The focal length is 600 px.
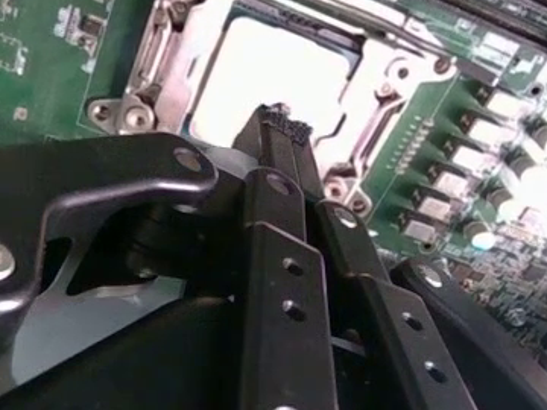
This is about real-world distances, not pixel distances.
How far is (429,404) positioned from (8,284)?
54 mm

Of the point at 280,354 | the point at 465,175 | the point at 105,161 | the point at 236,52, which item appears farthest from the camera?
the point at 465,175

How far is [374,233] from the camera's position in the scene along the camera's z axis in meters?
0.223

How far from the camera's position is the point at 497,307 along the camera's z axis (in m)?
0.244

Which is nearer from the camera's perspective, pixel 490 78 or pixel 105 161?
pixel 105 161

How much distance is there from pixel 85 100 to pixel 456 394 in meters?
0.151

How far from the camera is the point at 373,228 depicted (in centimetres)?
22.2

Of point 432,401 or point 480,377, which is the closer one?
point 432,401

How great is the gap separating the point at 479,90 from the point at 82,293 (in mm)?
145

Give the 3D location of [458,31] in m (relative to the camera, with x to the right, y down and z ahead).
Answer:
(0.056, -0.053, 0.184)

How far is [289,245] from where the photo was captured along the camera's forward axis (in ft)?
0.326

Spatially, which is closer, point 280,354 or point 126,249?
point 280,354

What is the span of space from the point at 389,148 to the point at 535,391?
0.115m

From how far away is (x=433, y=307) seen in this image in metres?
0.113

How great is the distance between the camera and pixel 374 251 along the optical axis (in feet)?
0.393

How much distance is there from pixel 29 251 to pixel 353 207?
0.156 meters

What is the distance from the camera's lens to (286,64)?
0.179m

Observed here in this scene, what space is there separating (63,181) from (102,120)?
0.369 ft

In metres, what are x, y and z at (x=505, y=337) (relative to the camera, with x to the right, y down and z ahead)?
(0.042, 0.024, 0.113)

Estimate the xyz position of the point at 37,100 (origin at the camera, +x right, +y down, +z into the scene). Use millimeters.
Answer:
(-78, -34, 192)

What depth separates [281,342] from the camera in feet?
0.252

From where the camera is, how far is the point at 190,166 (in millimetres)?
110

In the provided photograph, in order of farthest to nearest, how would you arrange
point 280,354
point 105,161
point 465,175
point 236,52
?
point 465,175
point 236,52
point 105,161
point 280,354
